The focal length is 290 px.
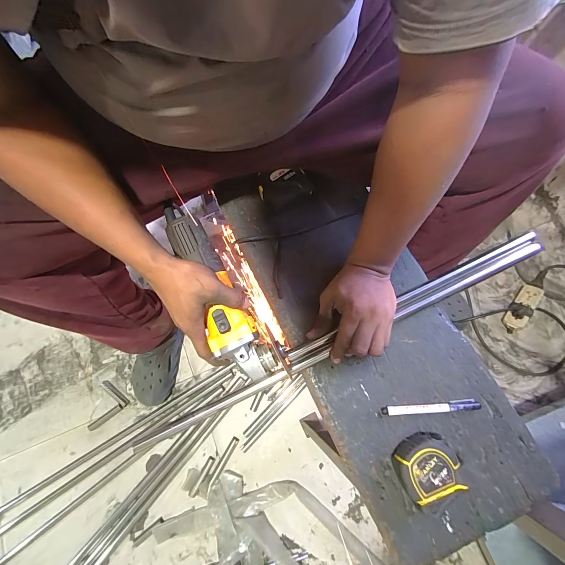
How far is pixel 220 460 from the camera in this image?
2.503 ft

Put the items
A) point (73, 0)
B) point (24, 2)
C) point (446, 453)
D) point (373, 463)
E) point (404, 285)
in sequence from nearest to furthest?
point (24, 2) → point (73, 0) → point (446, 453) → point (373, 463) → point (404, 285)

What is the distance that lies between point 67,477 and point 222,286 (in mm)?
831

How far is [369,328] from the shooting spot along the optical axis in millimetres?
381

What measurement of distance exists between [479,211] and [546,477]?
0.400m

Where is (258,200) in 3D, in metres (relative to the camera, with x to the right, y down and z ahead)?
(-0.043, -0.147, 0.517)

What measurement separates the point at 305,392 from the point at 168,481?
42.6 cm

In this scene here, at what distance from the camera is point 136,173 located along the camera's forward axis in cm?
40.0

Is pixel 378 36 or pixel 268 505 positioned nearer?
pixel 378 36

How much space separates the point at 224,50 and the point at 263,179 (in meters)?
0.244

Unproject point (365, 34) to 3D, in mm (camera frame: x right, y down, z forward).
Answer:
(106, -316, 367)

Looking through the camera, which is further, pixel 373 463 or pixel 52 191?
pixel 373 463

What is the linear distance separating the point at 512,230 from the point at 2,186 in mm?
1181

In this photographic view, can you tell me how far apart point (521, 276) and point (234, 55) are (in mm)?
982

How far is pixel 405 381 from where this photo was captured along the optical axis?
42.6 centimetres

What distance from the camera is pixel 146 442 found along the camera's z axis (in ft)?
2.609

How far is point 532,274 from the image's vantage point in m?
0.852

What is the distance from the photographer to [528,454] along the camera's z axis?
38.8 centimetres

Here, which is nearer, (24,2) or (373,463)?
(24,2)

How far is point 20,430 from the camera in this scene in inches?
32.30

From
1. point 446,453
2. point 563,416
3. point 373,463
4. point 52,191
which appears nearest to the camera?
point 52,191

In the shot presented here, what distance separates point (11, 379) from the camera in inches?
33.71

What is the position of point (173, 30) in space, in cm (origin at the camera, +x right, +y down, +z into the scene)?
(-8.4, -19.3, 22.1)
